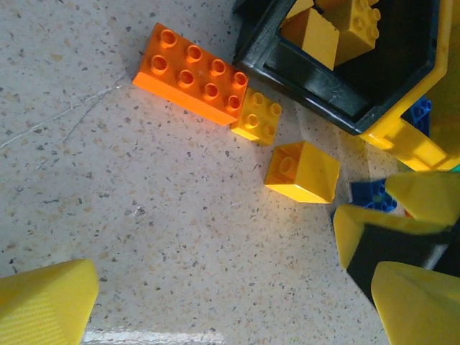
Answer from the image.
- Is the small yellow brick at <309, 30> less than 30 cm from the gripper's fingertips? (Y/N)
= Y
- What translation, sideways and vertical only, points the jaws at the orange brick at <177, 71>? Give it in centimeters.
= 3.2 to the left / 5.2 up
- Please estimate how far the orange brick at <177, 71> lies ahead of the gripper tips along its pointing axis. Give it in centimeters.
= 9.5
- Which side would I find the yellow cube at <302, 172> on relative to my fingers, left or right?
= right
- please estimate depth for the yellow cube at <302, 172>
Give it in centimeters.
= 18.3
